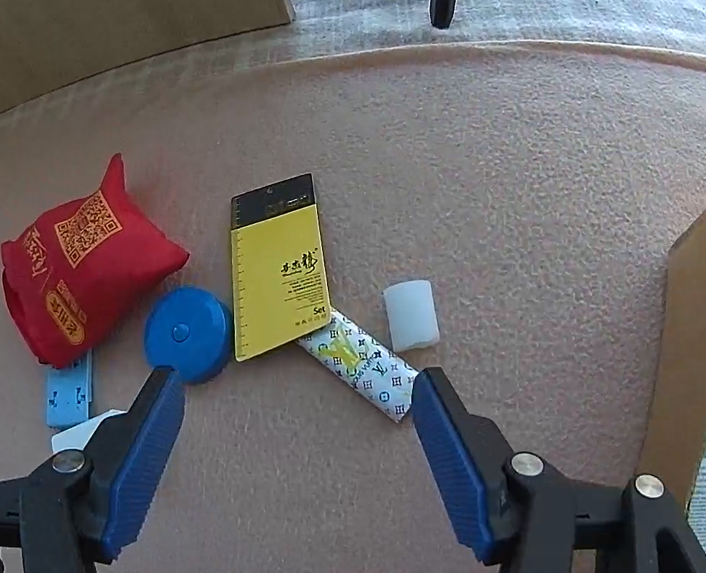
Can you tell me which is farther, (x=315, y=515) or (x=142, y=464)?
(x=315, y=515)

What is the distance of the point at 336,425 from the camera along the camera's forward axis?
0.645 feet

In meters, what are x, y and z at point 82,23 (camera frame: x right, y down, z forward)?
(-0.228, -0.228, 0.281)

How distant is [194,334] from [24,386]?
0.16m

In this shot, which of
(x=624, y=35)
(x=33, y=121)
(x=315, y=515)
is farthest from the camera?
(x=33, y=121)

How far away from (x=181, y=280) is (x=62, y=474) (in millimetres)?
184

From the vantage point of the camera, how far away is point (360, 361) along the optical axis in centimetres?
19.3

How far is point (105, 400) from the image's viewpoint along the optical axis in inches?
8.81

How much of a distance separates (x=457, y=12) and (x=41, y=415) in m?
0.40

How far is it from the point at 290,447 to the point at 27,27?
420mm

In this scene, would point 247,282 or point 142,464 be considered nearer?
point 142,464

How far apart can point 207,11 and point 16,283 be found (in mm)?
244

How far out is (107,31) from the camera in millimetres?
292

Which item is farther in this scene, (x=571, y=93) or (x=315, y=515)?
(x=571, y=93)

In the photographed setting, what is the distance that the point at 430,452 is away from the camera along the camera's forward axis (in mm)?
103

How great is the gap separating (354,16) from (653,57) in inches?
8.58

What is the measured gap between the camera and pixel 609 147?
20.9cm

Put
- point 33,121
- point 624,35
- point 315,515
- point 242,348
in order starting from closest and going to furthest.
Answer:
1. point 315,515
2. point 242,348
3. point 624,35
4. point 33,121

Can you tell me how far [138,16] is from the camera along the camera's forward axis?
11.14 inches

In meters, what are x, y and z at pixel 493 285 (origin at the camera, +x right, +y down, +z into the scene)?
(0.066, 0.000, 0.202)

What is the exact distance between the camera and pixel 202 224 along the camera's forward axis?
0.25m

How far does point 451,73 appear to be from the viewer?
0.24 meters

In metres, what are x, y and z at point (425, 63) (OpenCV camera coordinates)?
(0.049, -0.138, 0.251)
